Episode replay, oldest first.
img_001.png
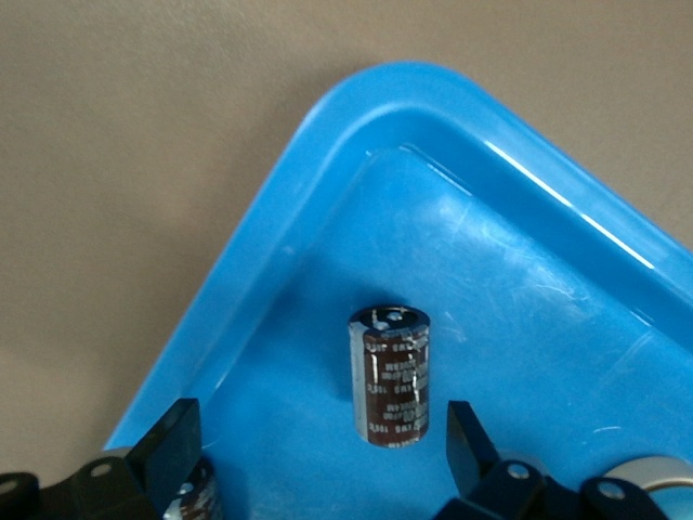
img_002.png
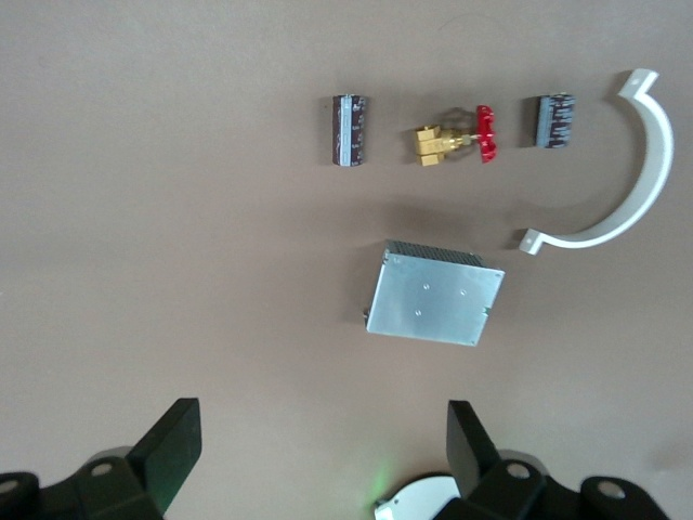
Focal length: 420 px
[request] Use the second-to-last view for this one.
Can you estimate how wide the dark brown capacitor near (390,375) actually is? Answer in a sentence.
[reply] It's about 27 millimeters across.
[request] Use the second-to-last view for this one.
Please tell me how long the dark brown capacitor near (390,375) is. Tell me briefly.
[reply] Around 51 millimeters, longest side.
